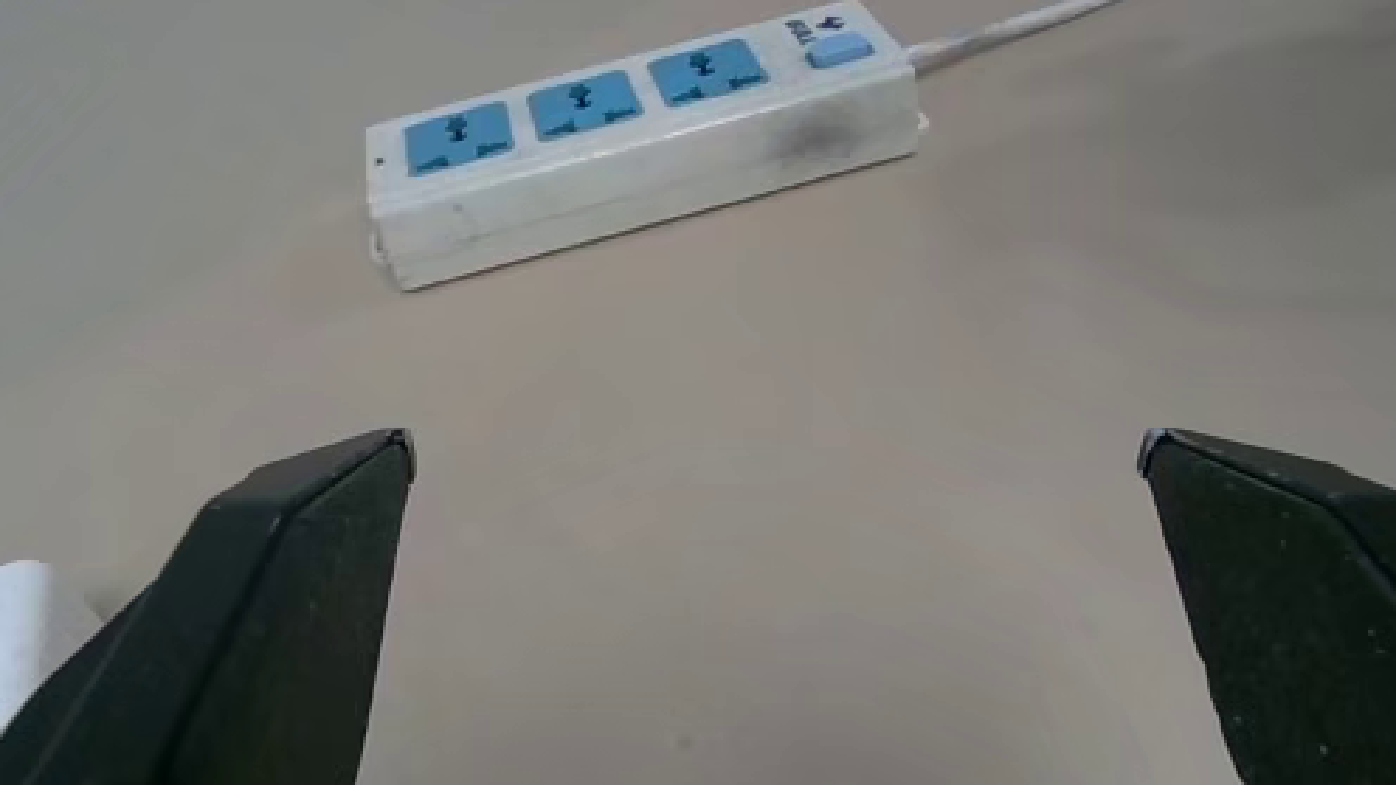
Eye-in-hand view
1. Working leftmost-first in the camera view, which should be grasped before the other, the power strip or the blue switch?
the power strip
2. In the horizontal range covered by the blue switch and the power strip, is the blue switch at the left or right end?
right
